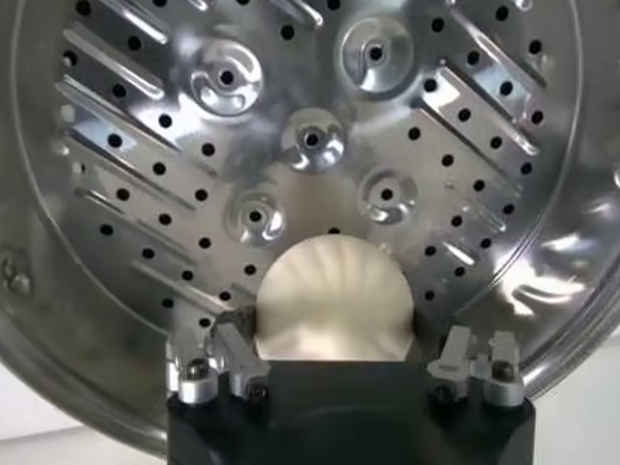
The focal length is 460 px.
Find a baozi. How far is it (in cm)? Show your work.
Location: (336, 302)
Opposite edges: (257, 297), (412, 297)
Span in pixels = 412 - 257 = 155 px
Physical span ≈ 7.8 cm
Distance = focal length * physical span / span in pixels = 460 * 7.8 / 155 = 23.1 cm
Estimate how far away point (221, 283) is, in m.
0.264
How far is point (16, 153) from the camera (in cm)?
20.8
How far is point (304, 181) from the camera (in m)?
0.246
